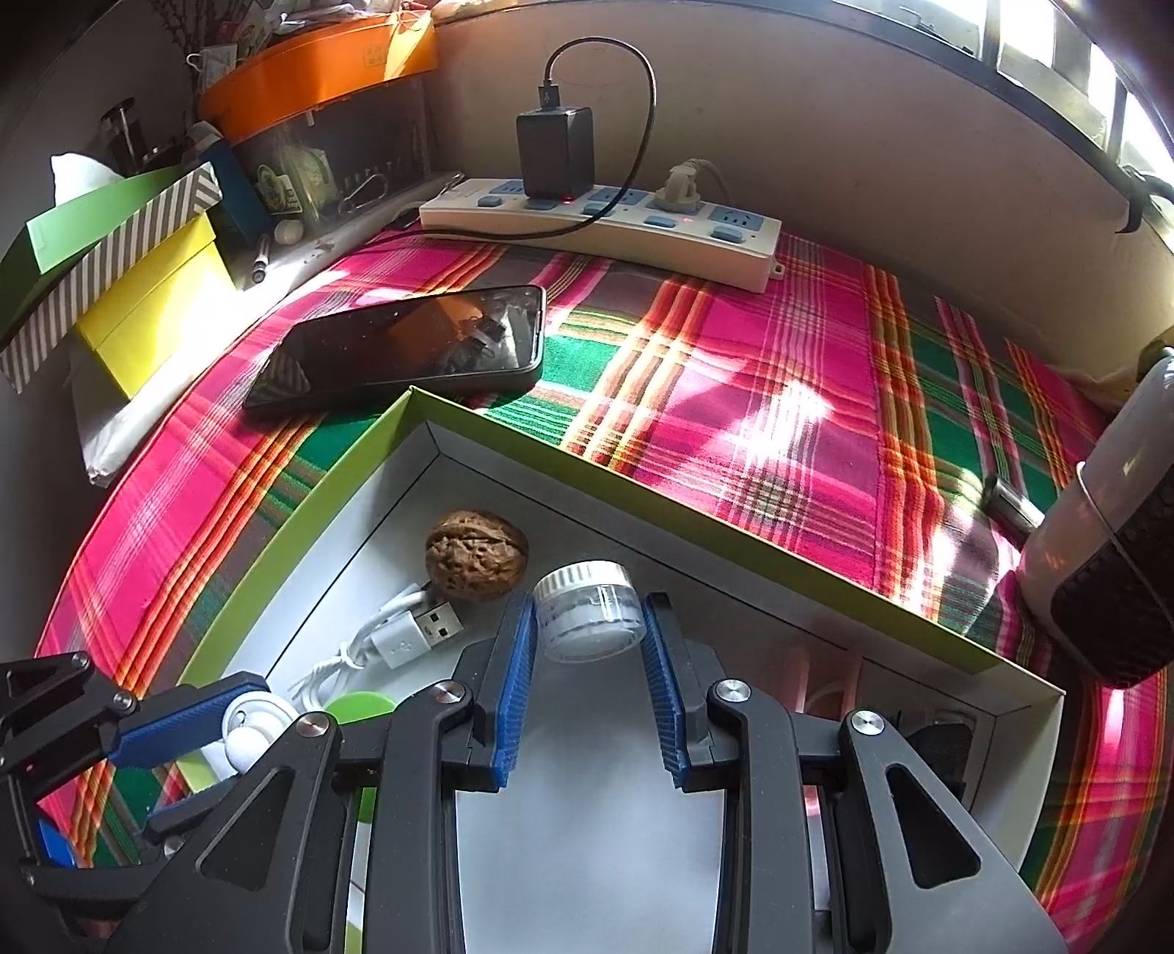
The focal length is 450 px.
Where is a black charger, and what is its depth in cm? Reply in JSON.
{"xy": [556, 137], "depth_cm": 21.9}
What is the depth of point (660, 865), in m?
0.090
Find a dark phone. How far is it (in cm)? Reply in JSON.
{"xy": [454, 343], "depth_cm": 19.3}
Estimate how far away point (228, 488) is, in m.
0.167
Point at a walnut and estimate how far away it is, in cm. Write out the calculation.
Pixel: (475, 558)
Opposite edges: (425, 551), (527, 560)
Span in pixels = √((527 − 425)² + (560 − 551)²) = 102 px
Physical span ≈ 2.9 cm
Depth = focal length × physical span ÷ span in pixels = 450 × 2.9 ÷ 102 = 12.8 cm
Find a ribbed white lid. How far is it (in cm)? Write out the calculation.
Pixel: (585, 574)
Opposite edges: (535, 586), (625, 571)
Span in pixels = √((625 − 535)² + (586 − 571)²) = 91 px
Physical span ≈ 2.3 cm
Depth = focal length × physical span ÷ span in pixels = 450 × 2.3 ÷ 91 = 11.4 cm
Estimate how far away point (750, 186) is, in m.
0.302
